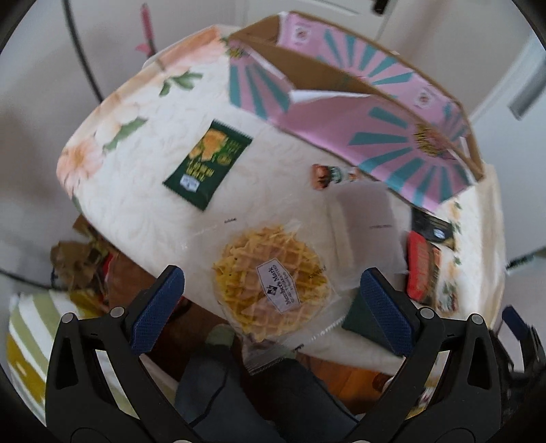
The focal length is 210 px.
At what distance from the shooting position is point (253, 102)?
22.9cm

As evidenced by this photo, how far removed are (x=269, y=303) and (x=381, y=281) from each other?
8.3 centimetres

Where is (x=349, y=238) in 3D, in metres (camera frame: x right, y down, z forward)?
(0.064, 0.026, 0.169)

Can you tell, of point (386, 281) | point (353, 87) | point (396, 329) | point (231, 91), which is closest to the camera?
point (396, 329)

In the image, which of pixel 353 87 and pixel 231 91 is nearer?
pixel 353 87

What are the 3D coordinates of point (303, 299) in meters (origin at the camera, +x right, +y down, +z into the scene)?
(0.023, 0.070, 0.148)

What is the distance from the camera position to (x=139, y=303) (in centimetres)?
6.7

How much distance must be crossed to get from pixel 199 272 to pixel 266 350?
86 millimetres

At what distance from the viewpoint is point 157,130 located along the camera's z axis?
22.0cm

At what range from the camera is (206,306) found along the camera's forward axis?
157mm

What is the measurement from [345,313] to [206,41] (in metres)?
0.49

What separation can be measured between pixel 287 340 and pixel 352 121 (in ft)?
0.69

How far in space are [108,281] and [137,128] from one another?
0.61 meters

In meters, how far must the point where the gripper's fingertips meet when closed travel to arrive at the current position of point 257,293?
0.03

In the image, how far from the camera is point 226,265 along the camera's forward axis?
15.1cm

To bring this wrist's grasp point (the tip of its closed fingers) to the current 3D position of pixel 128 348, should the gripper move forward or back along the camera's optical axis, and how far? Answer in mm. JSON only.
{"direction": "back", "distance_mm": 87}

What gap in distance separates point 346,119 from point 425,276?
185mm

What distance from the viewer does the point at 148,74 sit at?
24.2cm

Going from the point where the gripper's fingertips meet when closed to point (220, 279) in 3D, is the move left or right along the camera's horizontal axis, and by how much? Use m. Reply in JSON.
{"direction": "left", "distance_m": 0.039}

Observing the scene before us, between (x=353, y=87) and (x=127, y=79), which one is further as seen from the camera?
(x=127, y=79)

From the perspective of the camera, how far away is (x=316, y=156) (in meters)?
0.23

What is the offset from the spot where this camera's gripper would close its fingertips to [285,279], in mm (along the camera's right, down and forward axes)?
(9, 18, 17)

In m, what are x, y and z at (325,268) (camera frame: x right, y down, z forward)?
(0.048, 0.056, 0.183)

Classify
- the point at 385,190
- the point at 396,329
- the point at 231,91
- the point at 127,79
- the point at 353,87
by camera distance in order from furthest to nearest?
the point at 127,79 → the point at 231,91 → the point at 385,190 → the point at 353,87 → the point at 396,329

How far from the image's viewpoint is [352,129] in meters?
0.20

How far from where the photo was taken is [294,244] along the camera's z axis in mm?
163
